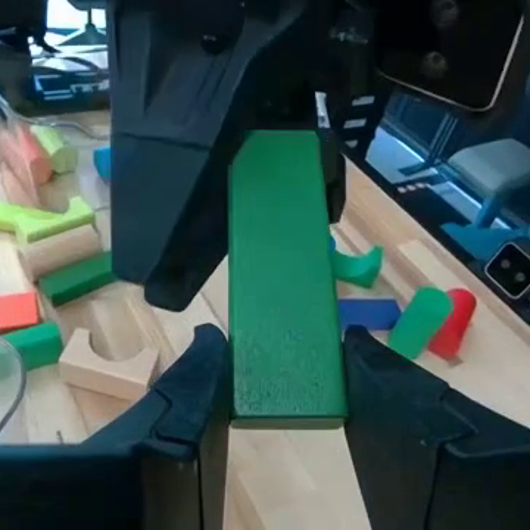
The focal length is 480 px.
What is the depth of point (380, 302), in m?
0.412
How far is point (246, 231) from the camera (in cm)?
11.1
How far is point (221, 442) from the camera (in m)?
0.077
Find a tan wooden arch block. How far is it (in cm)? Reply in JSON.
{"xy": [117, 377], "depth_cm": 31.0}
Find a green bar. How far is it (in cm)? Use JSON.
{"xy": [289, 396], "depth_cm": 9.3}
